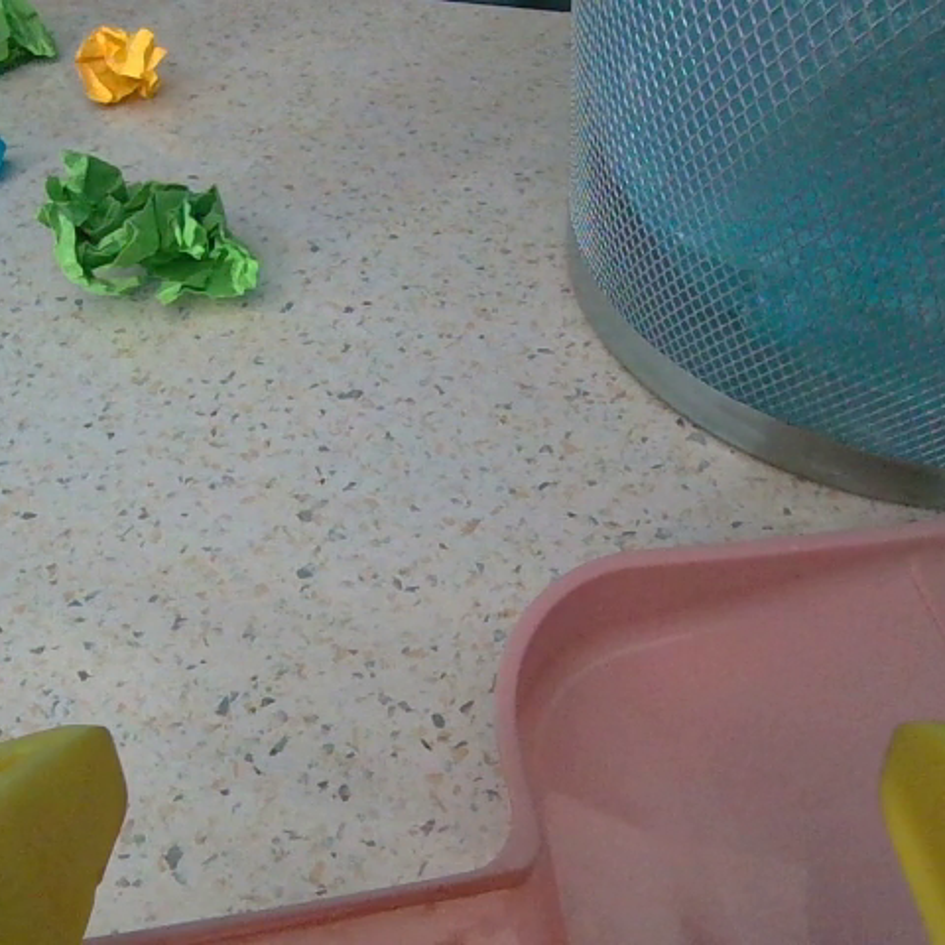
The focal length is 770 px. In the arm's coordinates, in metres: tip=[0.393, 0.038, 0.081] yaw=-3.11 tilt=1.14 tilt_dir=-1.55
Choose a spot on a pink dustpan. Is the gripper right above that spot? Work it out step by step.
Pink dustpan: at (780, 729)
Spot straight below the gripper: (492, 853)
Offset right in the image: about 0.064 m
Offset up in the image: about 0.033 m
Image right, in the arm's axes = (cos(yaw), sin(yaw)) = (cos(-3.11), sin(-3.11)) = (-1.000, -0.032)
Image up, in the arm's axes = (-sin(yaw), cos(yaw)) = (0.032, -1.000)
Move = offset right * image right + offset up * image up = 0.064 * (-1.000, -0.032) + 0.033 * (0.032, -1.000) = (-0.063, -0.035) m
Target = tip + move = (0.393, 0.038) + (-0.063, -0.035) = (0.330, 0.003) m
Length of the move = sqrt((-0.063)^2 + (-0.035)^2) = 0.072 m
Lined up (within 0.02 m)? 0.072 >= 0.02, so no
